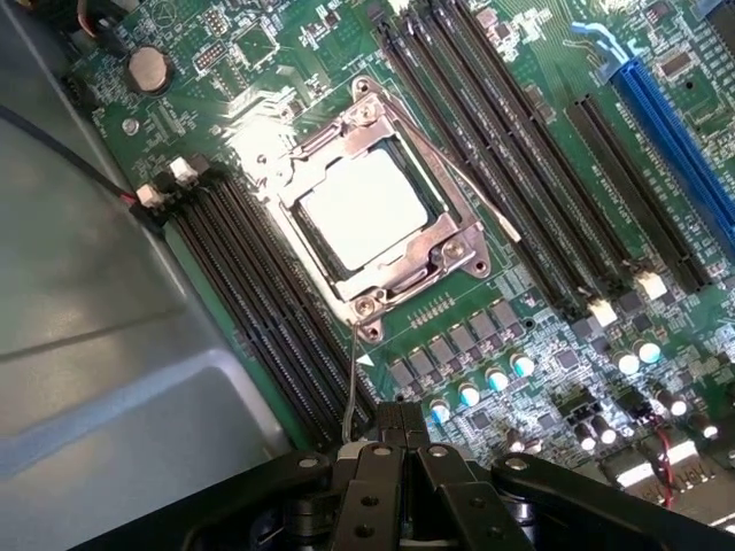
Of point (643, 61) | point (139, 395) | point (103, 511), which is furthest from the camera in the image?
point (643, 61)

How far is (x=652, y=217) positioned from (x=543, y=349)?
6.8 cm

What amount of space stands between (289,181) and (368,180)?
3.6cm

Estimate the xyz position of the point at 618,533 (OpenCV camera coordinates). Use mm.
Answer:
(44, 44, 78)

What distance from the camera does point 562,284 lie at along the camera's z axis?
0.628 ft

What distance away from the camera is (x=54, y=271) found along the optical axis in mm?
154

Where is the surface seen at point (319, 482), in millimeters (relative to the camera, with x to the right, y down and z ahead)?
(-10, 43, 97)

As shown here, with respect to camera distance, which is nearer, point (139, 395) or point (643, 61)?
point (139, 395)

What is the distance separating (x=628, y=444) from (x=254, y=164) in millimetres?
206

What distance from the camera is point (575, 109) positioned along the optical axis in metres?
0.183

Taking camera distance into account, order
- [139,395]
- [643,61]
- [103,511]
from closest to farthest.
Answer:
[103,511]
[139,395]
[643,61]

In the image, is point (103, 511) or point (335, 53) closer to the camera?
point (103, 511)

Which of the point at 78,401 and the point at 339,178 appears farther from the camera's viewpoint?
the point at 339,178

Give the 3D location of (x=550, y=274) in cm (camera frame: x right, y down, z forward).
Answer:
(7.8, -0.2, 19.0)

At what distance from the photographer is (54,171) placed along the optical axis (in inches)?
7.19

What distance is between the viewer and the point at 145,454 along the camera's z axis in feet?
0.489

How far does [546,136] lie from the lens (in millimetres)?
184

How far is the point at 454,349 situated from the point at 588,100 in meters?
0.115

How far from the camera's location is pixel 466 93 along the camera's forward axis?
190 mm

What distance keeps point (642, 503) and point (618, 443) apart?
0.123 metres

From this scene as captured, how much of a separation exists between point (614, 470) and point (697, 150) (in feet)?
0.428

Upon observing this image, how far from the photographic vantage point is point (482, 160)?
0.193 metres

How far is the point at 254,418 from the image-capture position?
0.216 m
